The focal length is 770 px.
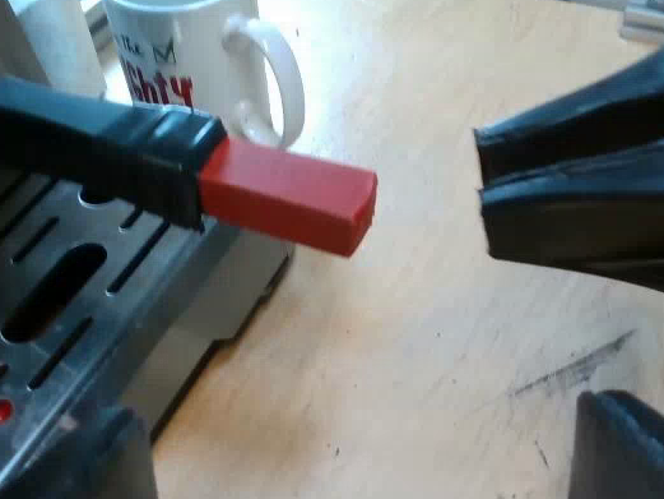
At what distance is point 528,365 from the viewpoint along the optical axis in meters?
0.348

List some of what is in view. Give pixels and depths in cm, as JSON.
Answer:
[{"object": "white mug", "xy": [184, 37], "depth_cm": 40.1}]

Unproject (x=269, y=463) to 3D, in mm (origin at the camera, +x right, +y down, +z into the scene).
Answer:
(-26, 89, 319)

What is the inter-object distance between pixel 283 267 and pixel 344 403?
8.8cm

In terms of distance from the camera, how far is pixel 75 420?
0.907ft

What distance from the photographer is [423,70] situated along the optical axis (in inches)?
20.25

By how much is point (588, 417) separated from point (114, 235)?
26.2cm

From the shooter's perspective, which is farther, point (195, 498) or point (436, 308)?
point (436, 308)

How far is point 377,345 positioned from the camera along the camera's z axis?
35.9 cm

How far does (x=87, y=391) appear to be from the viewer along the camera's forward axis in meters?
0.282

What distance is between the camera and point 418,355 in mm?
354

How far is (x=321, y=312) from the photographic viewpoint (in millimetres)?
375

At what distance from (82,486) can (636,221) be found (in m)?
0.132

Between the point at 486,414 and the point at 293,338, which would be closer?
the point at 486,414

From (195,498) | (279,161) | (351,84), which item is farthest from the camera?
(351,84)

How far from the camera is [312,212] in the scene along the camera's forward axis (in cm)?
20.1

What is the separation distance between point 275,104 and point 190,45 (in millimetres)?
100

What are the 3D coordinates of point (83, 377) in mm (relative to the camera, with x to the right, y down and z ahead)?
(-92, 47, 285)
